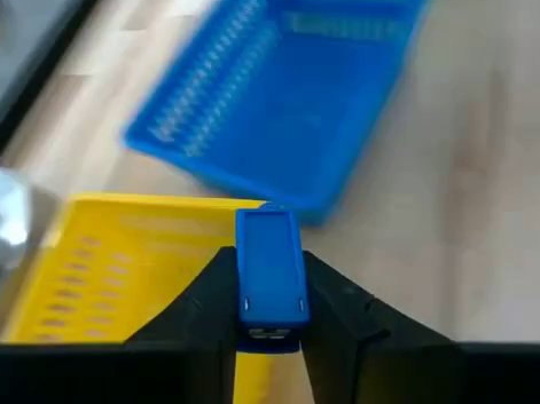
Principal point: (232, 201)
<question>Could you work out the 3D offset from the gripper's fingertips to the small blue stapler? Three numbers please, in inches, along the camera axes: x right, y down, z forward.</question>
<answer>(0.0, -0.1, -0.9)</answer>
